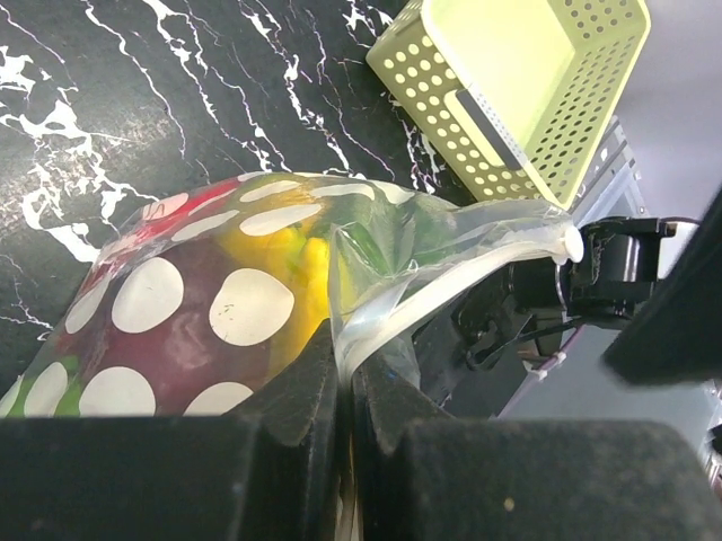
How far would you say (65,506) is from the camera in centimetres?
2.9

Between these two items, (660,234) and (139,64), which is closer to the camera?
(139,64)

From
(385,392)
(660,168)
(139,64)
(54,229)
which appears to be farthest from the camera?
(660,168)

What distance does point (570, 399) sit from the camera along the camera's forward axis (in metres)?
0.551

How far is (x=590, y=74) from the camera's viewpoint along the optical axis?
53.3 centimetres

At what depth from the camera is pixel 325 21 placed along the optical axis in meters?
0.385

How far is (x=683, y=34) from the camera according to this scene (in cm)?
53.0

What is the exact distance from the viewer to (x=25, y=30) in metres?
0.266

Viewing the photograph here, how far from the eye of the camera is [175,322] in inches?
5.40

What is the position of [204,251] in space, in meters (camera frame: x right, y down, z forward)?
(-0.047, -0.006, 0.147)

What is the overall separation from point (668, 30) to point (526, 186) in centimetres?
30.0

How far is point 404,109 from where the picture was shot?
42.8cm

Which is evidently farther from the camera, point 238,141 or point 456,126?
point 456,126

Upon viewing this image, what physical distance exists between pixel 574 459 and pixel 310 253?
0.119 meters

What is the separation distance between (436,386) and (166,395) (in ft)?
1.096

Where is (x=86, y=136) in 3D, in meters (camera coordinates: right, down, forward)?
(-0.161, -0.078, 0.282)

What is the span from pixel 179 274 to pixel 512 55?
48.7 centimetres

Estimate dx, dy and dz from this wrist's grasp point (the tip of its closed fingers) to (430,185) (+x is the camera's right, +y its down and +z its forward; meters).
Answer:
(0.067, -0.096, 0.292)

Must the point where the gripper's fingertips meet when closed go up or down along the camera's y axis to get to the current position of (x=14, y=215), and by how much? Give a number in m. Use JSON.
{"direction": "up", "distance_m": 0.049}

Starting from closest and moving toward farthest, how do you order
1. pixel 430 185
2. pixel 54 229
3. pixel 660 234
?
1. pixel 54 229
2. pixel 660 234
3. pixel 430 185

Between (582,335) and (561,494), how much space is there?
597mm

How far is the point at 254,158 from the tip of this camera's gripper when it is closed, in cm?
22.9

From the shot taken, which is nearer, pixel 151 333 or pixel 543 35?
pixel 151 333

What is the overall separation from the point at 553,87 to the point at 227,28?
1.264 feet

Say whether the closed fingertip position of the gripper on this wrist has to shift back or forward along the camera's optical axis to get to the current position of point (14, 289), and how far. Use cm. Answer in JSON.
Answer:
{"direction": "forward", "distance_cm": 10.8}

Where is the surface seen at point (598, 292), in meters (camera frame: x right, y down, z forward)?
(0.187, 0.017, 0.387)

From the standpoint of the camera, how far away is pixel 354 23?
0.402 m
